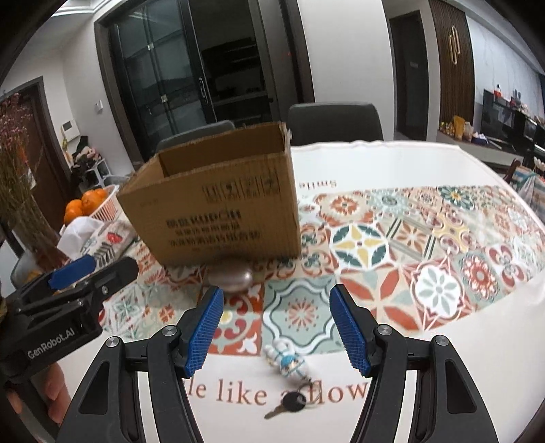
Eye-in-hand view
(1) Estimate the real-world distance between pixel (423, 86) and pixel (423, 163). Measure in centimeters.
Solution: Around 272 cm.
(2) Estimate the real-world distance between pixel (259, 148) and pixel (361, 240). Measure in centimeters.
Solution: Around 21 cm.
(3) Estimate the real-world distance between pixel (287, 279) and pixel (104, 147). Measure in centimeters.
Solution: Around 205 cm.
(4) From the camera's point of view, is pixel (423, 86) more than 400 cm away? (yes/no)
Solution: No.
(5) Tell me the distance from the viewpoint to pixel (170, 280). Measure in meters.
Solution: Around 0.29 m.
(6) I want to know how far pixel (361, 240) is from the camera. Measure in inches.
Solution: Around 11 in.
